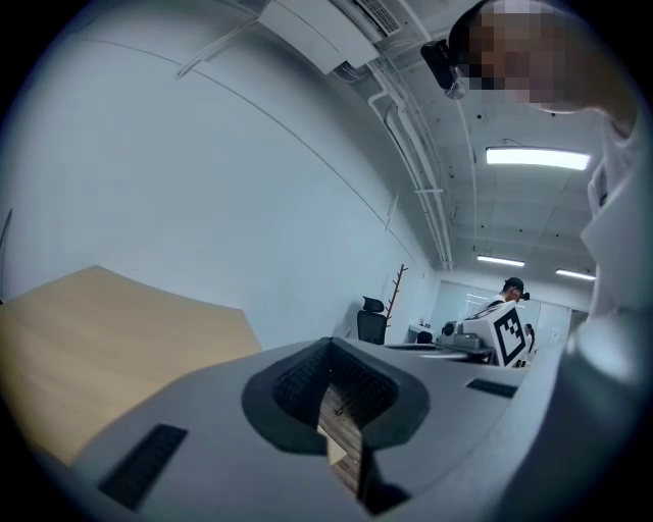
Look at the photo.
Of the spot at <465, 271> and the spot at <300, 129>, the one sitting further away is the spot at <465, 271>.
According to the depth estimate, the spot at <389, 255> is 2.10 m from the camera.
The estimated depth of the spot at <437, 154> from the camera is 1.55 m.
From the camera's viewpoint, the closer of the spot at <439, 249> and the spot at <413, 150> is the spot at <413, 150>.
